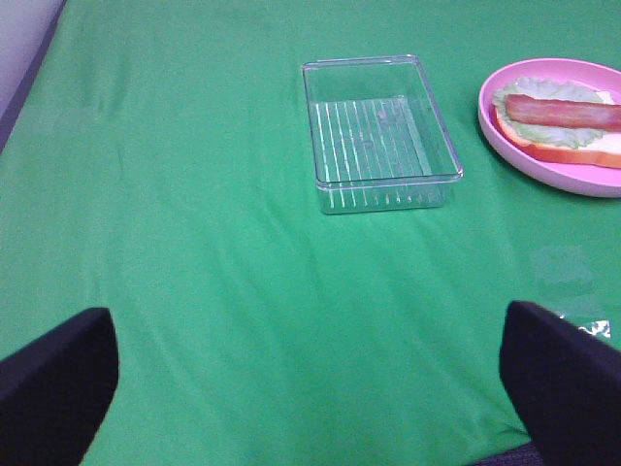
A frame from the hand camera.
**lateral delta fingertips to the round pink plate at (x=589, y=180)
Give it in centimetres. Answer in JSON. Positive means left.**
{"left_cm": -26.6}

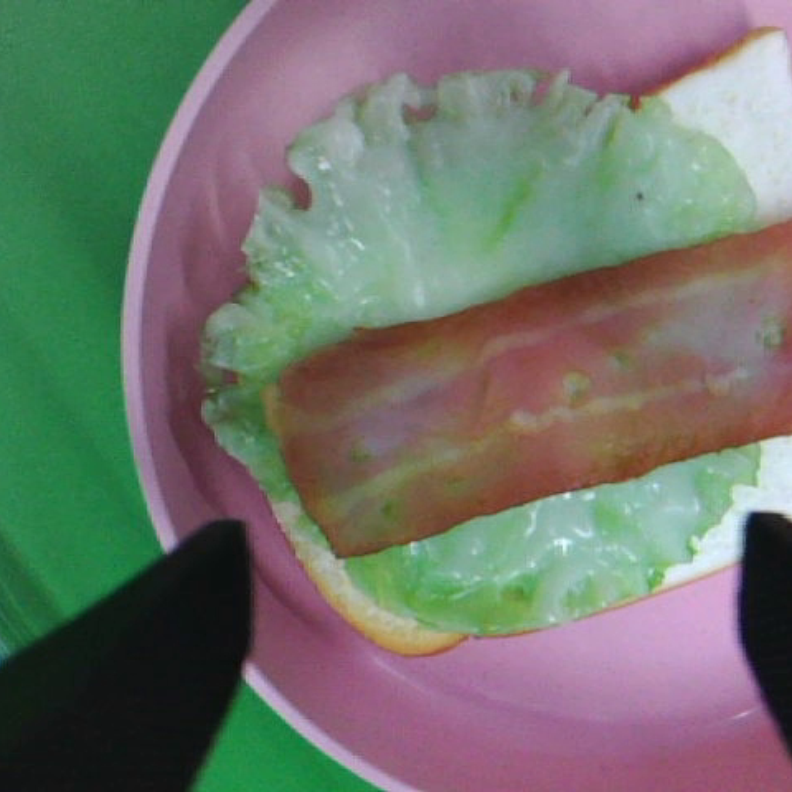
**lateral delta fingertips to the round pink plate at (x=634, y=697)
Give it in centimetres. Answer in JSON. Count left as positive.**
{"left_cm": -3.5}

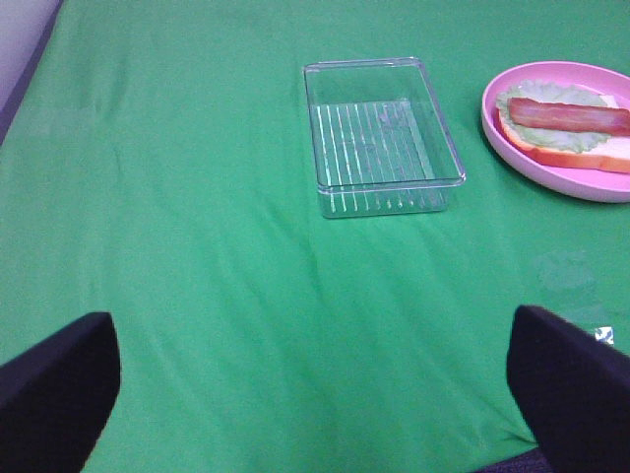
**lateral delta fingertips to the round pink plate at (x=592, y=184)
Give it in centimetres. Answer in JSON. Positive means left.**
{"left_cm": -26.1}

